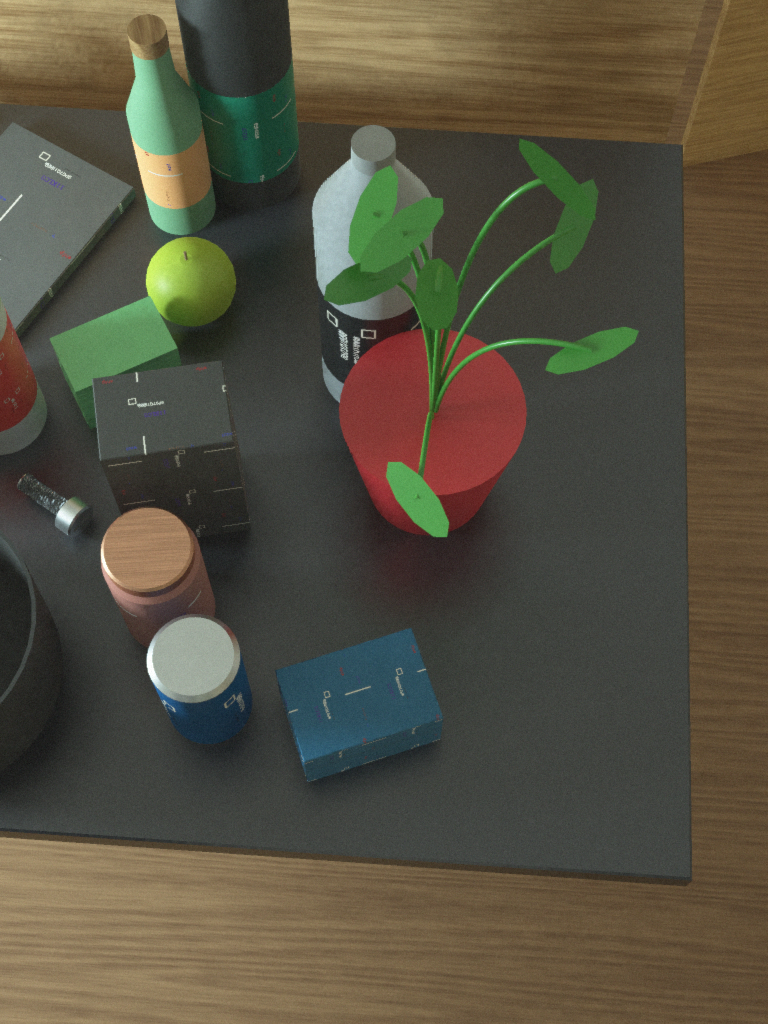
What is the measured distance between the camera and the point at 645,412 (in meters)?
1.27

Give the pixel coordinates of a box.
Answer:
(173, 445)

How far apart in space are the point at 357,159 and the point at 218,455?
239 mm

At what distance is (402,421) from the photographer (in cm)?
111.9

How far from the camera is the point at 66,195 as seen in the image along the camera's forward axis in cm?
133.7

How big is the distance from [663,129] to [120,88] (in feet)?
1.85

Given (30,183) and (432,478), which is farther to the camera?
(30,183)

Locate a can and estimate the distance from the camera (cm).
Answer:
(200, 678), 104.3 cm

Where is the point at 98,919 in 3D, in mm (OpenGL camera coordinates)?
(-339, -483, -1763)

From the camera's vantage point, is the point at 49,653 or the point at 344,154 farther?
the point at 344,154

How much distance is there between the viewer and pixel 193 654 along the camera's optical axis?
1.05 metres

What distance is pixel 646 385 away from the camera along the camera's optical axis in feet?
4.19

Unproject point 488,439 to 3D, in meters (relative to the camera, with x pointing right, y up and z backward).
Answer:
(0.078, 0.054, -1.113)

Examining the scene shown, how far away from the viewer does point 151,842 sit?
1.12 m

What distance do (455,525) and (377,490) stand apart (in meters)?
0.10

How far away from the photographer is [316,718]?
3.585ft

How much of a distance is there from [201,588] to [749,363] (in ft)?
3.88

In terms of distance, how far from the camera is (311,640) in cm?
118.3

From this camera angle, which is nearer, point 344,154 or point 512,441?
point 512,441
